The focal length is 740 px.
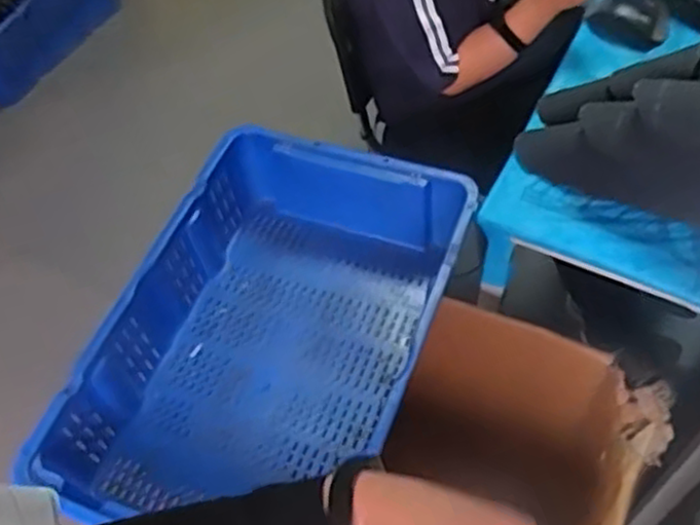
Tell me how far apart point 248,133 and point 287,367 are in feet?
1.321

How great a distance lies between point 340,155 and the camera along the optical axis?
124.7 centimetres

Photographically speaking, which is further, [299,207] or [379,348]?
[299,207]

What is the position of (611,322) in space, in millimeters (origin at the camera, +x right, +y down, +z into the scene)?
(659, 151, 1893)

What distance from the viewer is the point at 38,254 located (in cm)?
234.4

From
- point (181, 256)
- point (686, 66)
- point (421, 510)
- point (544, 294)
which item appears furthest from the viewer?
point (544, 294)

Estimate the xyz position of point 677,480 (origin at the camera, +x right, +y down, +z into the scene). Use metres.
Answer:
(0.606, 0.404, 1.383)

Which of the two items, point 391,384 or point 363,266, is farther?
point 363,266

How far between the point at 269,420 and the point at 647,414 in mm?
584

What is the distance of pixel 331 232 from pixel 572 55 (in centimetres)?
56.4

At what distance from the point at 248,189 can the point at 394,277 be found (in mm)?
299

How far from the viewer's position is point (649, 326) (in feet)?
6.118

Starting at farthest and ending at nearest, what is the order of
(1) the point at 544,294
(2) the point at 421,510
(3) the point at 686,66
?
(1) the point at 544,294 → (3) the point at 686,66 → (2) the point at 421,510

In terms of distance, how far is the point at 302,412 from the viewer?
114.8 centimetres

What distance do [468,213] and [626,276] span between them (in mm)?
250

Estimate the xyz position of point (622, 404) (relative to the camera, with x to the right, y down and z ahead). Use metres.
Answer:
(0.426, 0.223, 1.171)

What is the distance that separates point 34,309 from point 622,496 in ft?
5.663

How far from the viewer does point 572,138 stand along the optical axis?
1159mm

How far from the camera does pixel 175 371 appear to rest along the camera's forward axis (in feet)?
3.988

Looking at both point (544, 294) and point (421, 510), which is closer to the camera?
point (421, 510)

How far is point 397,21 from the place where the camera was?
1407 mm

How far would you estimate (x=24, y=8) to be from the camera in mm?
2380

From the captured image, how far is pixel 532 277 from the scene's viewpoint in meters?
1.934
